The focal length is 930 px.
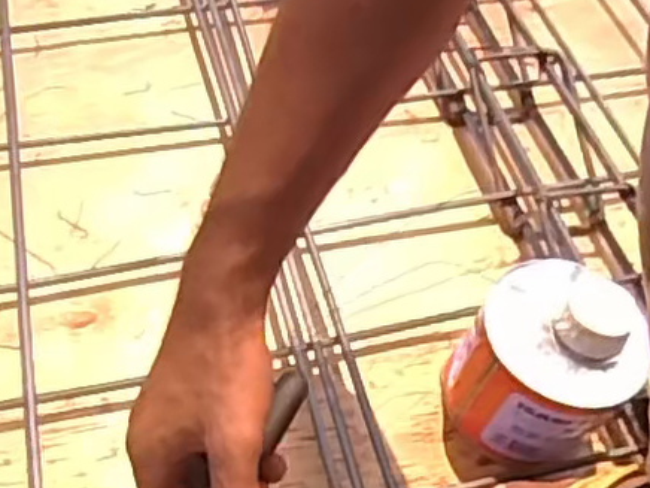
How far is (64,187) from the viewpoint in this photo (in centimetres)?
68.8

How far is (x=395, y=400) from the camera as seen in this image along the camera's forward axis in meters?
0.624

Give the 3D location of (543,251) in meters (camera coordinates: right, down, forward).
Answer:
(0.162, 0.006, 0.723)

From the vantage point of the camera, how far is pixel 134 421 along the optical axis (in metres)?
0.445

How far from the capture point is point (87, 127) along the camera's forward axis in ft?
2.370

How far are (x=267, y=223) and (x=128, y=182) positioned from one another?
30.4 centimetres

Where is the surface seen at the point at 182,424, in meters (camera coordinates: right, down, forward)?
(-0.066, 0.083, 0.422)

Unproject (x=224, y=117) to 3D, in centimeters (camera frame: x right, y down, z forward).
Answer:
(-8.3, -10.2, 74.6)

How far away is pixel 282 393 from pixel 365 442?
15.4 cm

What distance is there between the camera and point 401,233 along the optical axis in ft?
2.328

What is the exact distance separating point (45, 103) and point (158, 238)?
16.3cm

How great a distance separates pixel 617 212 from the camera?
0.762m

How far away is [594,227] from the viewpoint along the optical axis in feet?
2.410

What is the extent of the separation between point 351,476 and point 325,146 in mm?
248

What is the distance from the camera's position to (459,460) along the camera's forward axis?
0.606m

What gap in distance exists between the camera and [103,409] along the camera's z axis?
23.05 inches
